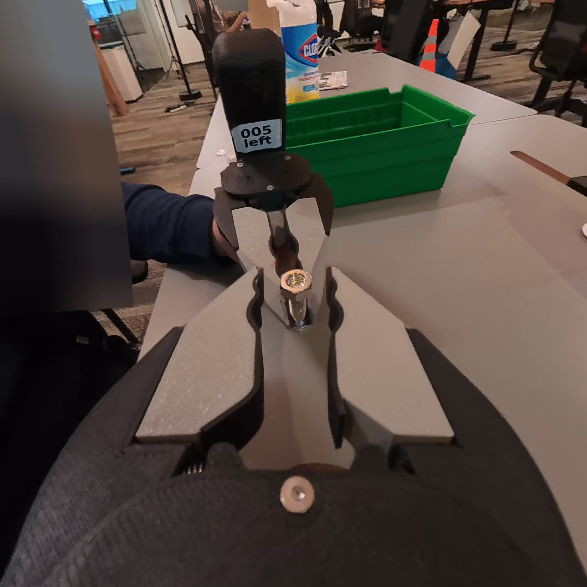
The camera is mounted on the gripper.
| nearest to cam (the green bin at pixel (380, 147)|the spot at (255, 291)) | the spot at (255, 291) |
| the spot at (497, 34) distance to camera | 4881 mm |
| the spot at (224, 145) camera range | 718 mm |
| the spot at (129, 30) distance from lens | 5070 mm |
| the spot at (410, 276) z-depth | 326 mm |
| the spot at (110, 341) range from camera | 376 mm |
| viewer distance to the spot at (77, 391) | 308 mm |
